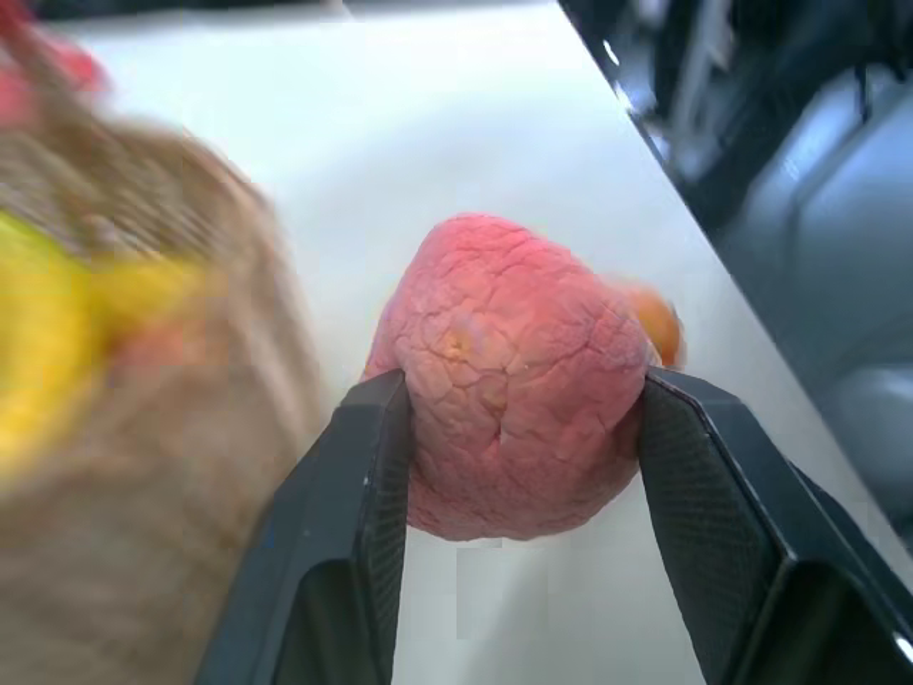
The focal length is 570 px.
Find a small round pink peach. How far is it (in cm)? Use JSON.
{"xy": [512, 374], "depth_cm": 8.3}
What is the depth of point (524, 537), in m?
0.097
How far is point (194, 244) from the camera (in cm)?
24.2
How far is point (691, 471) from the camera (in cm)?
7.4
